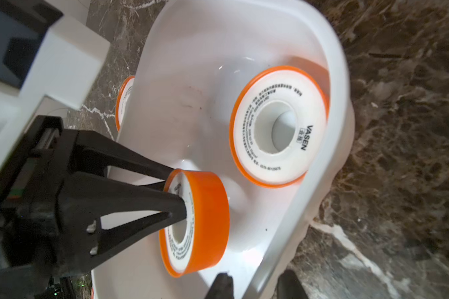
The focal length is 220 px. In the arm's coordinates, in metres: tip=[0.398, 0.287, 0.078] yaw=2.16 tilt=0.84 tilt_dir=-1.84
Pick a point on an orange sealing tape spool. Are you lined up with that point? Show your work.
Orange sealing tape spool: pixel (193, 241)
Spot straight below the gripper: (256, 282)
Gap right in the picture ≈ -0.059 m
Gap up in the picture ≈ 0.005 m
Picture right, in the arm's axes = (cos(yaw), sin(yaw)) = (cos(2.16), sin(2.16)) = (-0.556, 0.831)
Picture up, in the arm's axes = (-sin(yaw), cos(yaw)) = (-0.831, -0.556)
Move = gap right × picture right + gap up × picture up = -0.059 × (-0.556, 0.831) + 0.005 × (-0.831, -0.556) = (0.029, -0.052) m
Goal = tip + move = (0.398, 0.287) + (0.029, -0.052) = (0.427, 0.235) m
Distance to move = √(0.029² + (-0.052)²) = 0.060 m
Lined up (within 0.02 m)? 0.060 ≥ 0.02, so no
